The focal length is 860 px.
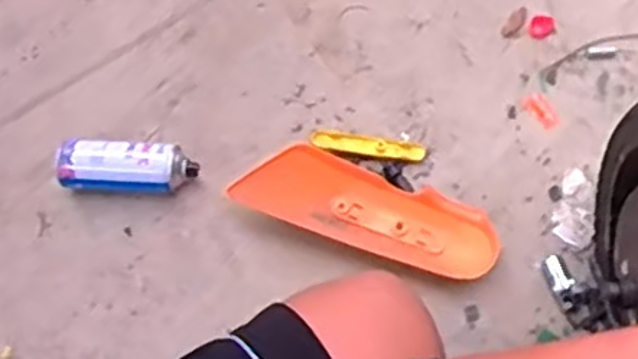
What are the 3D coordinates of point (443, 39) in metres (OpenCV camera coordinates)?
(0.182, -0.204, 1.251)

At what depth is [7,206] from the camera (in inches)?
46.43

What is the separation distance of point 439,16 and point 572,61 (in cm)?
20.2

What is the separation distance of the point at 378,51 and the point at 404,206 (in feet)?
0.81

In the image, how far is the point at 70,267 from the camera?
1.15 metres

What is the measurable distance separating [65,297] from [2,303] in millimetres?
85

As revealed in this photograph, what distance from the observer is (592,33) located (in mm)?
1251

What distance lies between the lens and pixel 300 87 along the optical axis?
1.23 meters

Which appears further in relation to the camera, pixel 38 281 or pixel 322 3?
pixel 322 3

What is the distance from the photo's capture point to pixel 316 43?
1.26 meters

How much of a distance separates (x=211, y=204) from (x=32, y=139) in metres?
0.28

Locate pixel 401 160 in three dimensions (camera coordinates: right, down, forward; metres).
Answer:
(0.113, -0.026, 1.174)

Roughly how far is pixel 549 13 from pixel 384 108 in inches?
11.31

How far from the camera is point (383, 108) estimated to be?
1221 mm

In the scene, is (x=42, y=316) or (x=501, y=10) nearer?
(x=42, y=316)

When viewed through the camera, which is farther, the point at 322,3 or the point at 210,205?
the point at 322,3

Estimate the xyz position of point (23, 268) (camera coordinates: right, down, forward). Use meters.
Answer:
(-0.394, 0.119, 1.153)

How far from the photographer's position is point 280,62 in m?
1.25

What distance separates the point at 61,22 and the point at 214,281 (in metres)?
0.47

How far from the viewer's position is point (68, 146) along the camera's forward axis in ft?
3.79

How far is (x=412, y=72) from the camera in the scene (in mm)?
1235
